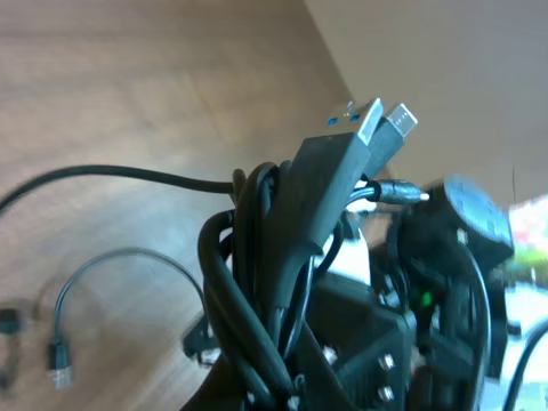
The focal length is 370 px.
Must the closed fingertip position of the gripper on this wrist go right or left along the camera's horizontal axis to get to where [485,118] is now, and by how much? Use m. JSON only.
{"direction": "right", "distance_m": 0.419}

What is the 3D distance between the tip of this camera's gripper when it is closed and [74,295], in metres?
0.242

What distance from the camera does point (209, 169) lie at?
42.9cm

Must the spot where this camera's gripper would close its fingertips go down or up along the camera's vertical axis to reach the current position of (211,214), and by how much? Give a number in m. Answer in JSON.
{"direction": "up", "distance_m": 0.025}

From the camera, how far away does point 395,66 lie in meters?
0.764

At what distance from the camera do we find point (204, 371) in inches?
13.62

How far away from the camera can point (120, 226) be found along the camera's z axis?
32.6 cm

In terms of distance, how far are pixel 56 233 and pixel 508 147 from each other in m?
0.786

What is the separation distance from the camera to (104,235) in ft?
1.025

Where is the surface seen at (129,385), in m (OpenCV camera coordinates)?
(-0.114, 0.142, 0.291)

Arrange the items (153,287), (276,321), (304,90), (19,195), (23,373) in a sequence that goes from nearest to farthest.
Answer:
(276,321)
(23,373)
(19,195)
(153,287)
(304,90)

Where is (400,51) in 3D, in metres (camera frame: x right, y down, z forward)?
(0.257, -0.312, 0.749)

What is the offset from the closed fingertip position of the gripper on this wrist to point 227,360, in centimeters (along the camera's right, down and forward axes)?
(-0.8, -0.5, -2.5)

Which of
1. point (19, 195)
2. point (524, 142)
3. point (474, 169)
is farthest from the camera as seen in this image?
point (474, 169)

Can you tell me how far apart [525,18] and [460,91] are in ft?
0.497

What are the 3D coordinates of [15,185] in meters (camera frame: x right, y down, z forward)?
(-0.192, -0.015, 0.273)

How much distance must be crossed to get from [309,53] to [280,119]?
9.24 inches

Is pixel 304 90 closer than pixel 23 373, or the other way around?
pixel 23 373

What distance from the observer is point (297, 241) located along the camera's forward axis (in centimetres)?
8.9

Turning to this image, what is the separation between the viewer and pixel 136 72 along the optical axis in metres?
0.392

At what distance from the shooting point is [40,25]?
1.071 feet

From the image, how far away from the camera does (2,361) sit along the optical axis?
23.7 centimetres

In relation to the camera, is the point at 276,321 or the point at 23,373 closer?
the point at 276,321

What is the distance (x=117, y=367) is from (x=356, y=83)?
28.54 inches

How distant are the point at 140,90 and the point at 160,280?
19.9 cm

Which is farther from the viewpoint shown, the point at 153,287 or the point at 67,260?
the point at 153,287

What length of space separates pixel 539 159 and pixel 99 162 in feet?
2.536
